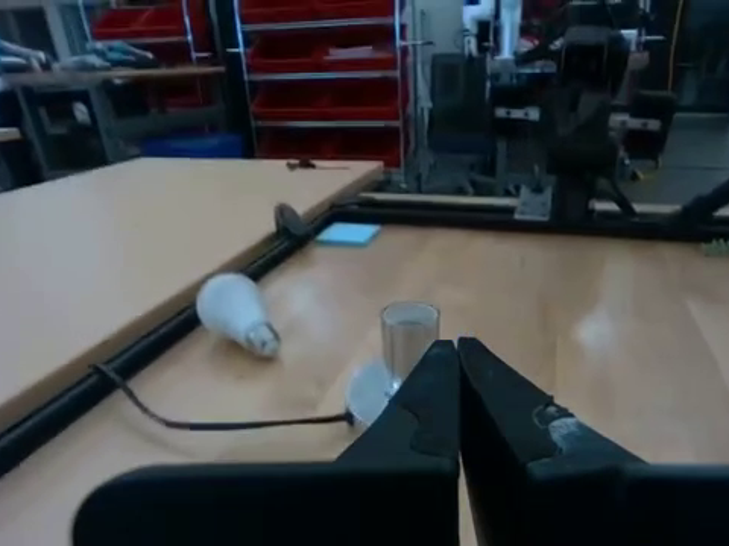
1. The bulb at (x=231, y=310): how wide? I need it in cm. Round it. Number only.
5
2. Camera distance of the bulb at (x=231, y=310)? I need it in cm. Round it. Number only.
42
